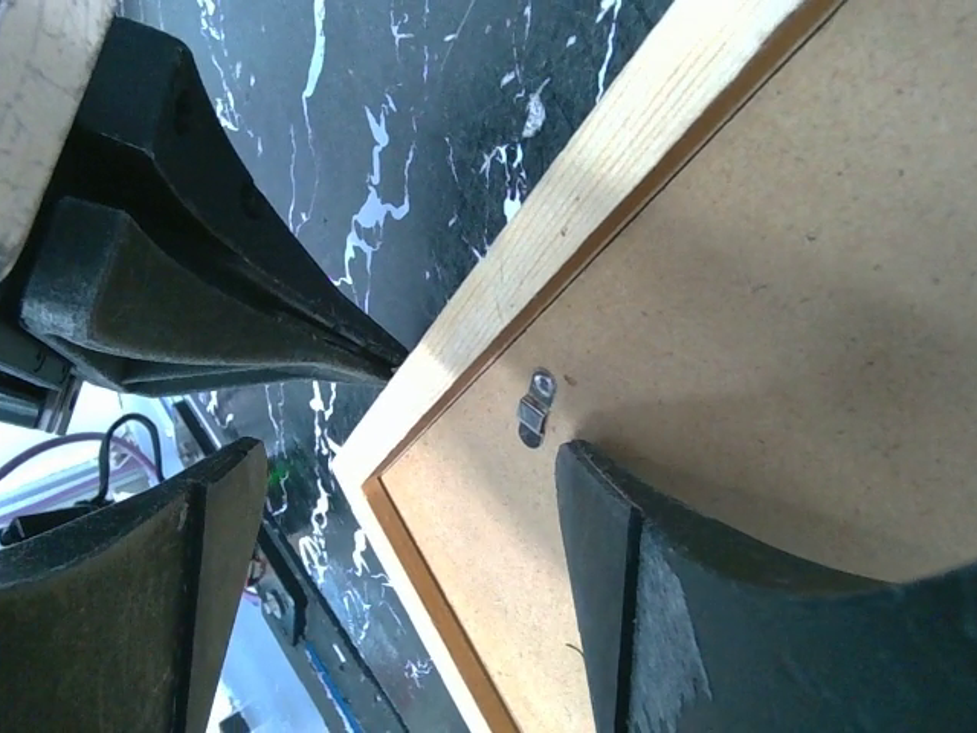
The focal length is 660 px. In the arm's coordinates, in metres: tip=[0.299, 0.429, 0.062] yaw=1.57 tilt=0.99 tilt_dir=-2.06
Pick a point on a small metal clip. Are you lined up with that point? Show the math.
Small metal clip: at (533, 405)
Going straight down, the gripper lands at: (509, 409)
Gap right in the picture ≈ 0.008 m
Gap up in the picture ≈ 0.005 m
Picture right, in the arm's axes = (cos(yaw), sin(yaw)) = (cos(1.57), sin(1.57)) = (0.001, 1.000)
Picture up, in the arm's axes = (-sin(yaw), cos(yaw)) = (-1.000, 0.001)
Move = gap right × picture right + gap up × picture up = 0.008 × (0.001, 1.000) + 0.005 × (-1.000, 0.001) = (-0.005, 0.008) m
Goal = tip + move = (0.299, 0.429) + (-0.005, 0.008) = (0.294, 0.437) m
Distance to move = √((-0.005)² + 0.008²) = 0.009 m
Lined up (within 0.02 m)? 0.009 < 0.02, so yes
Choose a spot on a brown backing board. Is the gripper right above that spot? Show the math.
Brown backing board: at (811, 347)
Going straight down, the gripper lands at: (509, 409)
Gap right in the picture ≈ 0.064 m
Gap up in the picture ≈ 0.039 m
Picture right, in the arm's axes = (cos(yaw), sin(yaw)) = (cos(1.57), sin(1.57)) = (0.001, 1.000)
Picture up, in the arm's axes = (-sin(yaw), cos(yaw)) = (-1.000, 0.001)
Move = gap right × picture right + gap up × picture up = 0.064 × (0.001, 1.000) + 0.039 × (-1.000, 0.001) = (-0.039, 0.064) m
Goal = tip + move = (0.299, 0.429) + (-0.039, 0.064) = (0.260, 0.493) m
Distance to move = √((-0.039)² + 0.064²) = 0.075 m
Lined up (within 0.02 m)? 0.075 ≥ 0.02, so no
